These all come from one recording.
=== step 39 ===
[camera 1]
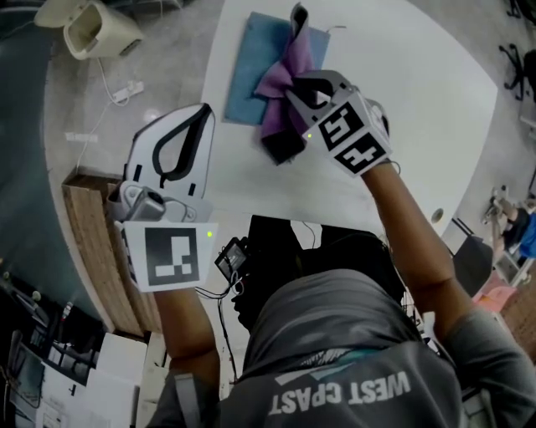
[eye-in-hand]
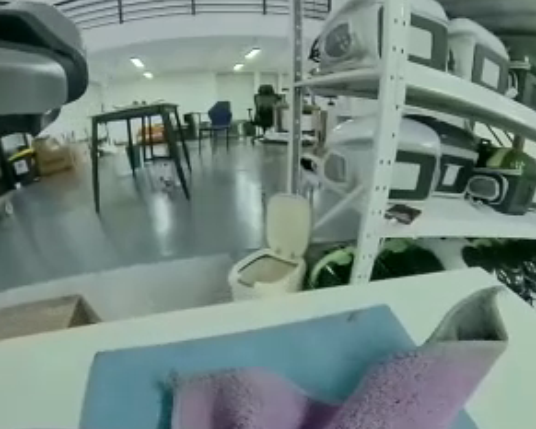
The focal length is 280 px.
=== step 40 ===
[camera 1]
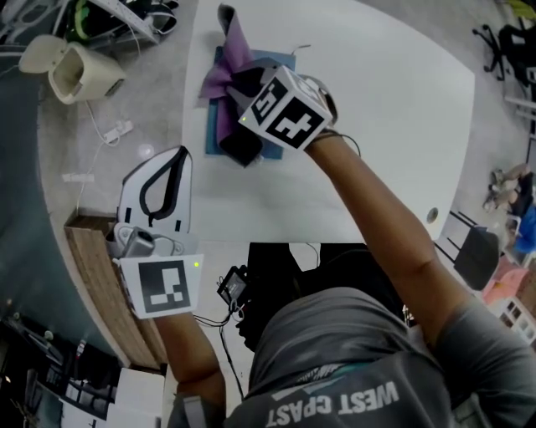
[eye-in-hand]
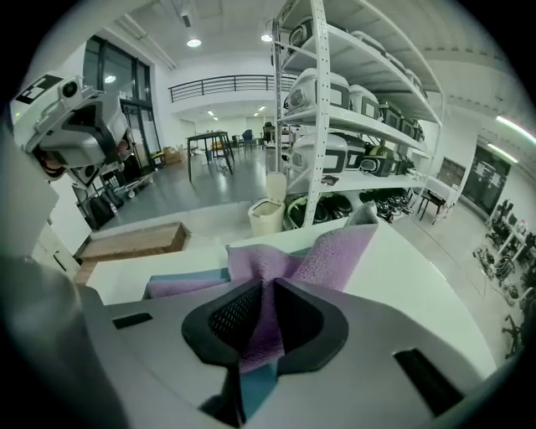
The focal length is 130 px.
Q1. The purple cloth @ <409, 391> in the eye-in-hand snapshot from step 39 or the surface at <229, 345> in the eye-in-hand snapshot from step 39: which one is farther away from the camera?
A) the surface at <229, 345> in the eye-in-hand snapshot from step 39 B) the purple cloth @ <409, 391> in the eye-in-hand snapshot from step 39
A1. A

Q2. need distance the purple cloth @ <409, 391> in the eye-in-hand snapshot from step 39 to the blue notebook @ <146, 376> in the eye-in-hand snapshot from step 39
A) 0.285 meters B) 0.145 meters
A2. B

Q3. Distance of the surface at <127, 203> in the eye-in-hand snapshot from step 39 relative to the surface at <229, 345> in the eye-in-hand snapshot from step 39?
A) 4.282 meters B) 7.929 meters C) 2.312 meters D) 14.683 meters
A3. C

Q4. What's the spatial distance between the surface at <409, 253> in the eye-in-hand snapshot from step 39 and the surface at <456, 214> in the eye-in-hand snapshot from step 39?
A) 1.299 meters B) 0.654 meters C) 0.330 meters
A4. C

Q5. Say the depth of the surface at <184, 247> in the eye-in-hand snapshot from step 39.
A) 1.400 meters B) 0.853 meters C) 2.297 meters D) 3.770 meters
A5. A

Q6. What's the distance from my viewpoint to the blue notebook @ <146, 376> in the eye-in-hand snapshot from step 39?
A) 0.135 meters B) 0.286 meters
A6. A

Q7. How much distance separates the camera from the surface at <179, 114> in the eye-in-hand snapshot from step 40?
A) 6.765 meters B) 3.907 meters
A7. B

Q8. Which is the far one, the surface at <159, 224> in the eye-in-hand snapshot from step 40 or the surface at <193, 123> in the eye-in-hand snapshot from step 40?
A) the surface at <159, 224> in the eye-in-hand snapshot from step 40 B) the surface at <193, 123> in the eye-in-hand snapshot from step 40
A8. B

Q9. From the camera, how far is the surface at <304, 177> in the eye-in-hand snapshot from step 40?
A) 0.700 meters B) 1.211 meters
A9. A

